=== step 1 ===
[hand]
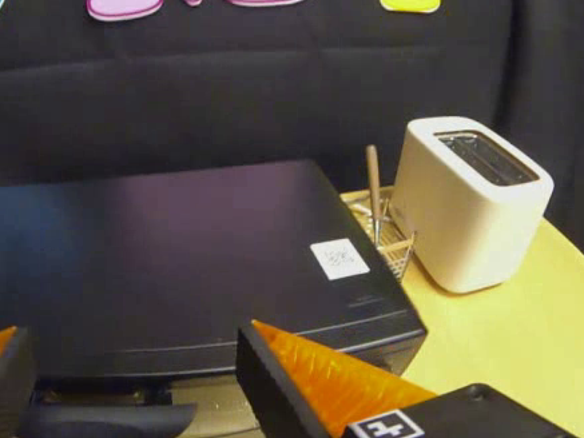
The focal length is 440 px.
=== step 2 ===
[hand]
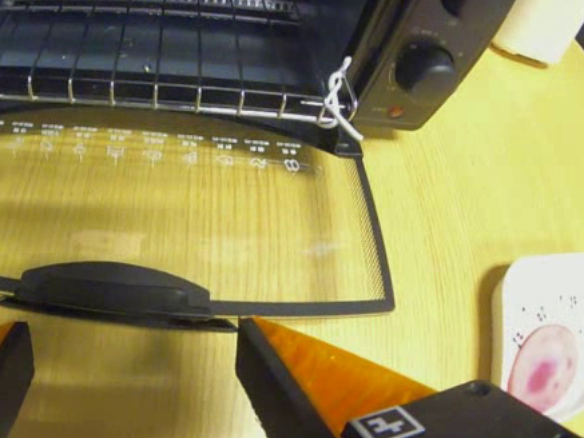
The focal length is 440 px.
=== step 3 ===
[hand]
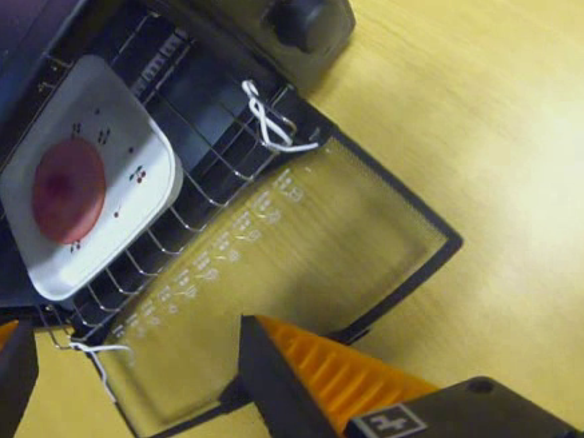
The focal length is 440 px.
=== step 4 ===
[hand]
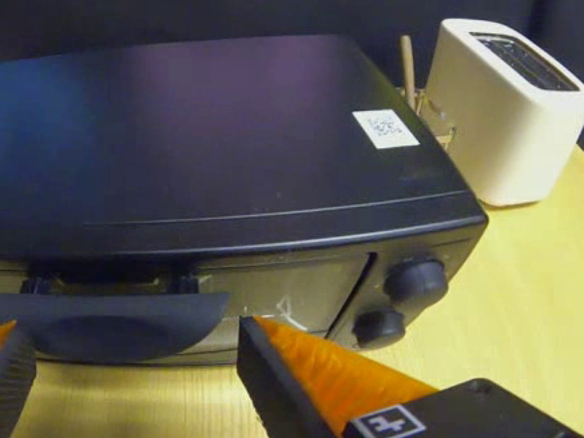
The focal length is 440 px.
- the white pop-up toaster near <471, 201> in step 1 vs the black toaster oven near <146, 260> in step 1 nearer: black toaster oven
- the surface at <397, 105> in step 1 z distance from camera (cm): 87
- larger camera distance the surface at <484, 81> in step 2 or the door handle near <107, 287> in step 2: surface at <484, 81> in step 2
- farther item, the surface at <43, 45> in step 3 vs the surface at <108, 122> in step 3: surface at <108, 122> in step 3
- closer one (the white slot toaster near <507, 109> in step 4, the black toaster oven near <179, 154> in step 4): black toaster oven
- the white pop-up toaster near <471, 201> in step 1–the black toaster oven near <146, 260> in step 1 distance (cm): 37
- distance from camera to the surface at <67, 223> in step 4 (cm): 18
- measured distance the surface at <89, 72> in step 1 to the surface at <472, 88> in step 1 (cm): 83
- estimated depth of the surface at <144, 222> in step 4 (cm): 19
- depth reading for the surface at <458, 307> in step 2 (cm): 28
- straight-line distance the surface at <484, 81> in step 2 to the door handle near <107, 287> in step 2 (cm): 41
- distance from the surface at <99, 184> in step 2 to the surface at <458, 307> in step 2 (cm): 26
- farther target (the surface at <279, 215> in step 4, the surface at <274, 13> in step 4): surface at <274, 13> in step 4
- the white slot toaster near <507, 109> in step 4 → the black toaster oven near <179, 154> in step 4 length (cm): 37
